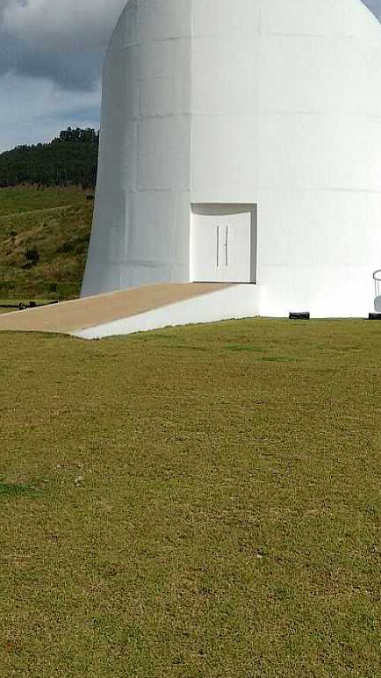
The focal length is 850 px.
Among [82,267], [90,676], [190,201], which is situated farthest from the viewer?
[82,267]

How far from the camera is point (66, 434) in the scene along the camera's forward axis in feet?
24.4

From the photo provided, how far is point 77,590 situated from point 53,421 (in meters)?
3.92

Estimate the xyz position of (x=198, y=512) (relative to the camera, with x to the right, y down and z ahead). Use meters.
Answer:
(0.05, 1.10, 5.31)

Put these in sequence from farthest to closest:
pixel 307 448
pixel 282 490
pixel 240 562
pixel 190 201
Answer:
pixel 190 201, pixel 307 448, pixel 282 490, pixel 240 562

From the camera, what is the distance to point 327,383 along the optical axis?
10.3 meters

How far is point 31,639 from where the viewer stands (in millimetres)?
3666

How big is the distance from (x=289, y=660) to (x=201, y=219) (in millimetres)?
20488

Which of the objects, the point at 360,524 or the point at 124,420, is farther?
the point at 124,420

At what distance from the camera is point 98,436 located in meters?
7.32

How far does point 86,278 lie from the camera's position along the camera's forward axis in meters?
26.8

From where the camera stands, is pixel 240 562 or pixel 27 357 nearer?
pixel 240 562

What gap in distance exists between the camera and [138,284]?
78.9ft

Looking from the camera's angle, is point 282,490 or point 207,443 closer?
point 282,490

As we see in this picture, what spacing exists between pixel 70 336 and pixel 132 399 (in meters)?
6.10

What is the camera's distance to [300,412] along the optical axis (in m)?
8.38

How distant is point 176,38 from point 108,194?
476 centimetres

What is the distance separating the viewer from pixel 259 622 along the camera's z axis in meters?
3.82

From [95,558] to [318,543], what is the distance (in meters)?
1.27

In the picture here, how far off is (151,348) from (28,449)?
22.7 ft

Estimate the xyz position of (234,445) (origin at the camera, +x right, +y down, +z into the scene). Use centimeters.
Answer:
(37, 89, 699)

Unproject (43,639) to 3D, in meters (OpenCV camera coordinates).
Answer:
(-0.65, 1.33, 3.67)

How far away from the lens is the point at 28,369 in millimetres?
11258
